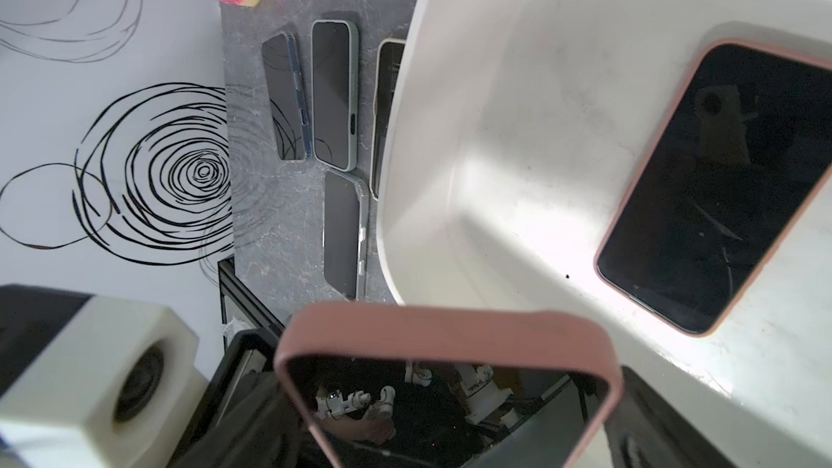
Q: Which gripper-frame move puts the fingers right at the pink-cased phone at pixel <556, 341> in mm? Leave out the unit. Positive means right and up and forward.
A: 20, 30, -12
